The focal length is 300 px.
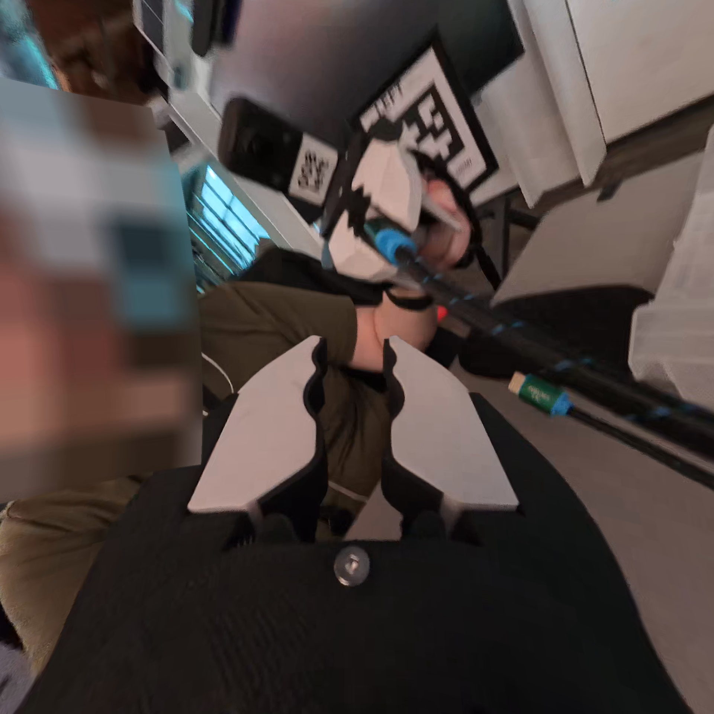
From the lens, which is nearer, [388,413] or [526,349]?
[526,349]

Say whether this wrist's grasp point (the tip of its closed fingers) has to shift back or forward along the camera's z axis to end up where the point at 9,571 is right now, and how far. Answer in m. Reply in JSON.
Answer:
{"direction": "forward", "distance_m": 0.139}

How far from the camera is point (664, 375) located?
204 mm

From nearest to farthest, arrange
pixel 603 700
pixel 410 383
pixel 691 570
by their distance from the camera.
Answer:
pixel 603 700 → pixel 410 383 → pixel 691 570

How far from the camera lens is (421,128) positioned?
2.193 ft

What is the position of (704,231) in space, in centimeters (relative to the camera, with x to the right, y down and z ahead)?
(28.0, -10.1, 24.2)

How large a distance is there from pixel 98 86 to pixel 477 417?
4.586m

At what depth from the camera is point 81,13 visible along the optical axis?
230.4cm

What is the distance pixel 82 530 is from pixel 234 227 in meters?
5.055

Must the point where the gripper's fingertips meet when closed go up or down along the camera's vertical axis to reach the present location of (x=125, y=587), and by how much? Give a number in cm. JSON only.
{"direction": "down", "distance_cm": 4.6}

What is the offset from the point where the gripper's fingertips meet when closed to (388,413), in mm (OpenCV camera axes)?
(52, 99, 339)

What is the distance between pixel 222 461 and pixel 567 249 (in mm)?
507

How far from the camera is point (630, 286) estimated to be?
28.8 cm

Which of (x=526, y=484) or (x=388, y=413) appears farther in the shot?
(x=388, y=413)

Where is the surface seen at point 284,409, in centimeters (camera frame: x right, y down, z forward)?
(-2.1, 1.6, 8.8)

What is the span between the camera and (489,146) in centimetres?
71.1

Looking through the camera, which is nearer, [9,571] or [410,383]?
[410,383]

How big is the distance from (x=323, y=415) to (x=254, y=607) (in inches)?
14.62

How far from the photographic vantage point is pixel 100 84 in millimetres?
2816

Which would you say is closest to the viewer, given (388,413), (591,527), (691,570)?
(591,527)

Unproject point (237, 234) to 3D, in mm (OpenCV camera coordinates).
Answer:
(-1859, -1912, 4673)

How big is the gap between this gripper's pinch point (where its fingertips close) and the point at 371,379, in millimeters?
397

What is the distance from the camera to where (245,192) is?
148.55 inches

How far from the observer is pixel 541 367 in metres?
0.291

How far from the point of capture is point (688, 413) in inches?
2.04

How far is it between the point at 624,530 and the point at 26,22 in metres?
3.381
